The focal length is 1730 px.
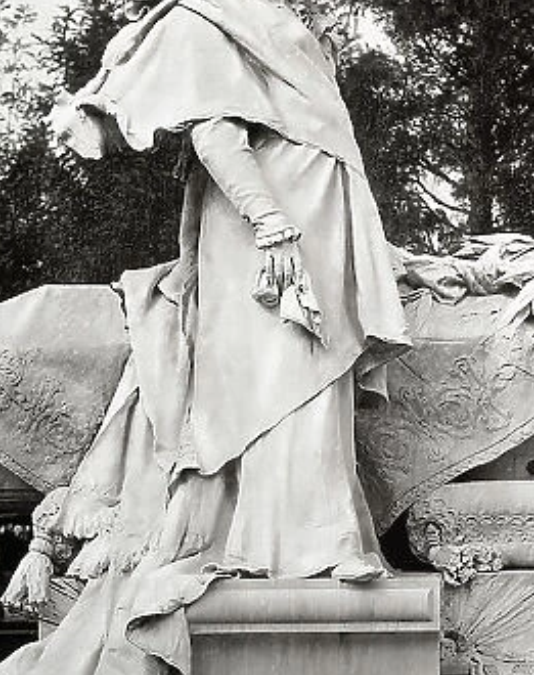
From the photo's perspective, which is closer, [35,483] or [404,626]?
[404,626]

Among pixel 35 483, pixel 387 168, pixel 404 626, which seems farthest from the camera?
pixel 387 168

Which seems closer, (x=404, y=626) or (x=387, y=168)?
(x=404, y=626)

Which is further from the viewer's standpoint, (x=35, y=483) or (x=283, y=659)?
(x=35, y=483)

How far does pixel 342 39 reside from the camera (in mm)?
12991

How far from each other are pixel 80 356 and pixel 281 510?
45.4 inches

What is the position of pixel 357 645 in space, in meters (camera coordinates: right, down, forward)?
(0.23, 0.78, 4.36)

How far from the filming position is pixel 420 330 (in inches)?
204

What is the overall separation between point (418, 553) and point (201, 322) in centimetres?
93

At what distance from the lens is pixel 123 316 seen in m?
5.41

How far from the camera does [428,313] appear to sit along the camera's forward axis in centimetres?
522

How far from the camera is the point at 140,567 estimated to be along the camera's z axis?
4521 millimetres

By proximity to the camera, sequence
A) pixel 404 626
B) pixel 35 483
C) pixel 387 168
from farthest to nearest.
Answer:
pixel 387 168
pixel 35 483
pixel 404 626

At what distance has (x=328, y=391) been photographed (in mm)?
4507

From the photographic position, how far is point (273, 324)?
4531 mm

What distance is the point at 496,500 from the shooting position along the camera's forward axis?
490 cm

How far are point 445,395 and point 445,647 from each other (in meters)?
0.74

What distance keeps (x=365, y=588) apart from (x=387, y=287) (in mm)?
809

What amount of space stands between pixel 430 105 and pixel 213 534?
9.13 metres

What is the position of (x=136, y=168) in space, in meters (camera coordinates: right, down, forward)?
(-0.99, -1.27, 13.13)

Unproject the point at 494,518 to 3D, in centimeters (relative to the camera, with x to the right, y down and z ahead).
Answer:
(64, 51, 488)

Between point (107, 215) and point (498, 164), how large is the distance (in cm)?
299

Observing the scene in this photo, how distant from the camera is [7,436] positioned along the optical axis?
531 centimetres
